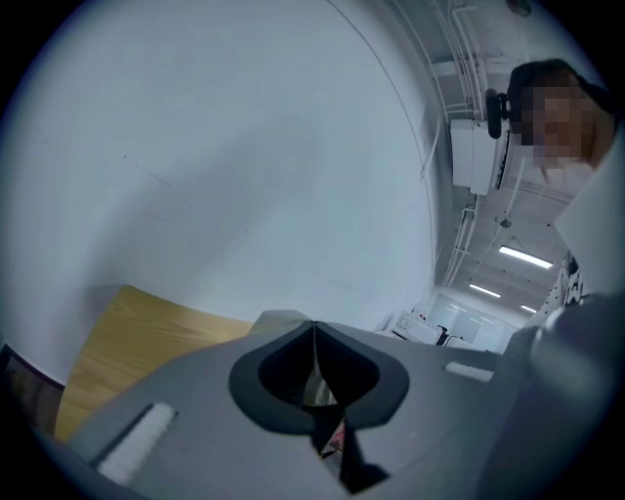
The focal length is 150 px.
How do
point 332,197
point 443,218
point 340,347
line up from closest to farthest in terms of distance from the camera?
point 340,347
point 332,197
point 443,218

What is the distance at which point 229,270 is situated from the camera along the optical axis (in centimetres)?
34.8

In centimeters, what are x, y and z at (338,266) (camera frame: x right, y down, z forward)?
(11.1, 6.9, 60.1)

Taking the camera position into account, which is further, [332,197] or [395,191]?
[395,191]

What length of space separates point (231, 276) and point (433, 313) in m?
6.41

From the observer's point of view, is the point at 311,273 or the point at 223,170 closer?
the point at 223,170

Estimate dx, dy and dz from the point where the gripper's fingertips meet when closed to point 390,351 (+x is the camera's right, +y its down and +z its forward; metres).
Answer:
(0.031, -0.003, -0.051)

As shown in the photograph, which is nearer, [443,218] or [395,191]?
[395,191]

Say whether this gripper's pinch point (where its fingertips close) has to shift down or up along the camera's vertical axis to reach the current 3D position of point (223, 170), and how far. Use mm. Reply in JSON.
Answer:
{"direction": "up", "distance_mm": 229}

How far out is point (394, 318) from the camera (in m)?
1.51

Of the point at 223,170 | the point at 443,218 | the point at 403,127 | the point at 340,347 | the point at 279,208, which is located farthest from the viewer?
the point at 443,218

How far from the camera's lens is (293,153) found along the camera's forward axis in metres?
0.36

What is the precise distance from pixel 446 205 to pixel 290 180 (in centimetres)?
316.7

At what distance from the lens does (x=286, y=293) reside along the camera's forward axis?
0.48 m

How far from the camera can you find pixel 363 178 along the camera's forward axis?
0.56 meters

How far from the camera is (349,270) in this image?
655 millimetres

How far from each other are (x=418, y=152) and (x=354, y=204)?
91.1 centimetres

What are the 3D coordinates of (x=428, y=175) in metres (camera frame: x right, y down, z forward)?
(1.108, -0.706, 1.101)

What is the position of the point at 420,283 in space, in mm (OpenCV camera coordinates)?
(1694, 535, 1966)

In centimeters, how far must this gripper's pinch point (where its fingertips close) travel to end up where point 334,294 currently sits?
55.8

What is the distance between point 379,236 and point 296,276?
1.699ft

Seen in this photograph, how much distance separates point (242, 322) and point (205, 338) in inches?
5.88

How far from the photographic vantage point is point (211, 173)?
0.864 feet

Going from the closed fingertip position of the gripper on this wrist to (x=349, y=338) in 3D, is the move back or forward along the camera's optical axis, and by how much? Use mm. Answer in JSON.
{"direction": "back", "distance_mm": 29}

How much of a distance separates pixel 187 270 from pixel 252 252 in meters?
0.17

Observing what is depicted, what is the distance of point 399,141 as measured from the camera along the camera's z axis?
2.201 feet

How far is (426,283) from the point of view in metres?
2.45
